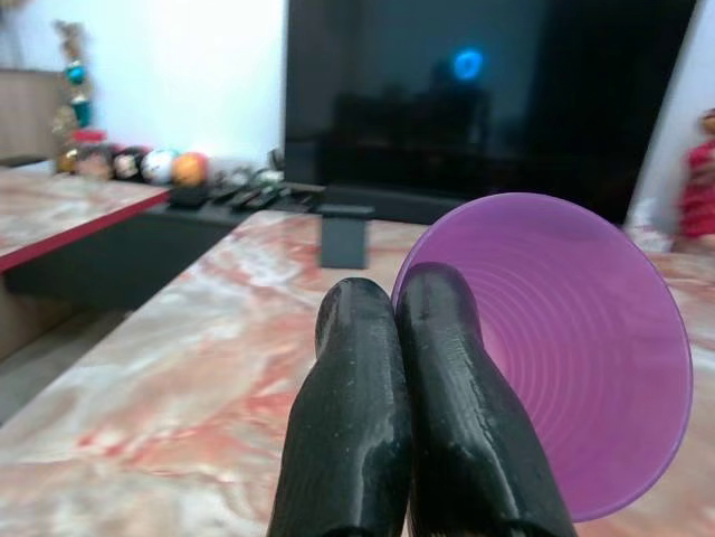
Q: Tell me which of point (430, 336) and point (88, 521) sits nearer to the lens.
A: Point (430, 336).
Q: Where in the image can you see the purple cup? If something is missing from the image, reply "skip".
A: (569, 357)
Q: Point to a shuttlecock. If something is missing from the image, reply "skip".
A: skip
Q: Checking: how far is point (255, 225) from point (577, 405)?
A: 0.681 meters.
